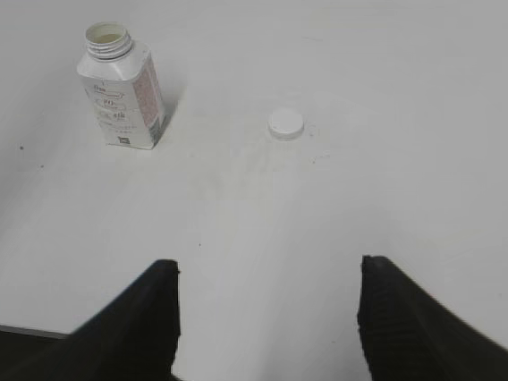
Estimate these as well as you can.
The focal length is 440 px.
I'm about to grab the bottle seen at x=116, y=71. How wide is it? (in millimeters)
About 64 millimeters.

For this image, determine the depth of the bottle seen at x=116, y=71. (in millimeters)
I'd estimate 389 millimeters.

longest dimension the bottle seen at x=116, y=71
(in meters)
0.124 meters or so.

